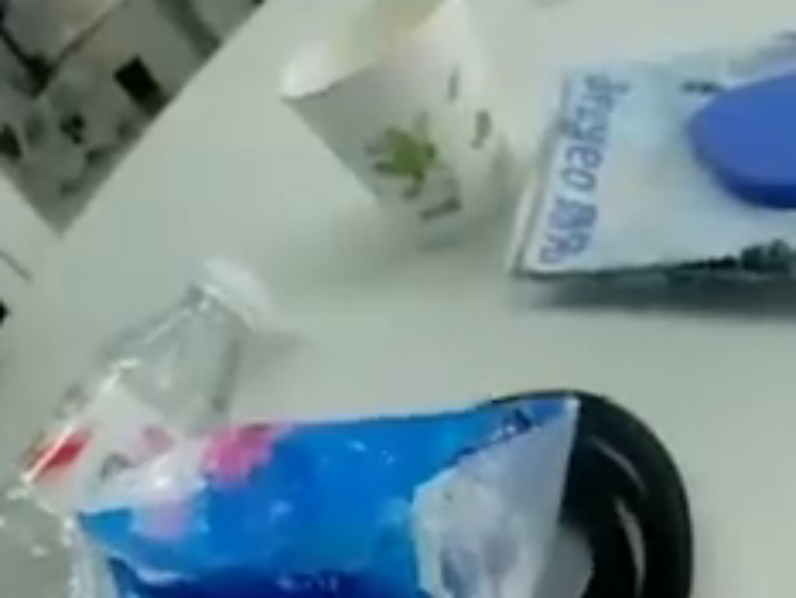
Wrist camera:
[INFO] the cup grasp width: 61 millimeters
